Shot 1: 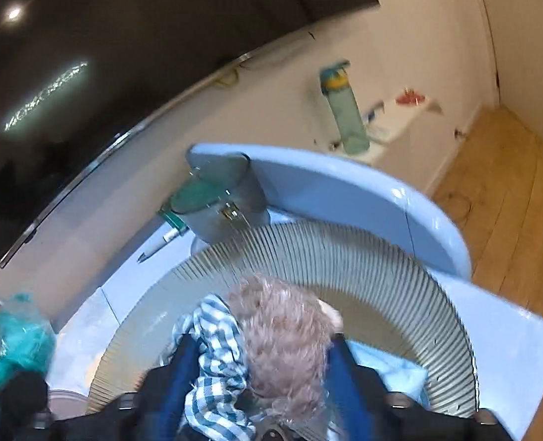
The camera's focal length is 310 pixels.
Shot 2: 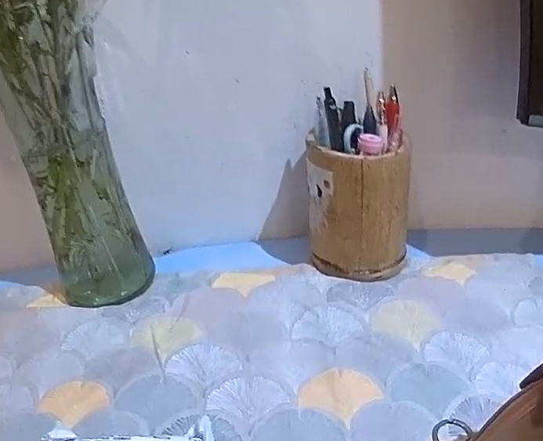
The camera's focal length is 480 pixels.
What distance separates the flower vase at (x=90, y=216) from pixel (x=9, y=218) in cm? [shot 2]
13.2 centimetres
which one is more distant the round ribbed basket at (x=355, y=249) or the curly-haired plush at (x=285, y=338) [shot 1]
the round ribbed basket
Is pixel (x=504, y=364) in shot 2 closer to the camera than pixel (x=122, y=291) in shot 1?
yes
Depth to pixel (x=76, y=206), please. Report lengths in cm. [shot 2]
40.3 centimetres
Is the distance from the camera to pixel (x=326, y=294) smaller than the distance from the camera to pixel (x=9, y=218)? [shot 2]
yes
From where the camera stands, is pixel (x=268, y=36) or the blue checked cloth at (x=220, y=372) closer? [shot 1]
the blue checked cloth at (x=220, y=372)
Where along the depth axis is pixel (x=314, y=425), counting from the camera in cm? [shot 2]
29.1 centimetres
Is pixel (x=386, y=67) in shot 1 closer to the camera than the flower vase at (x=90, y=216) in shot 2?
no
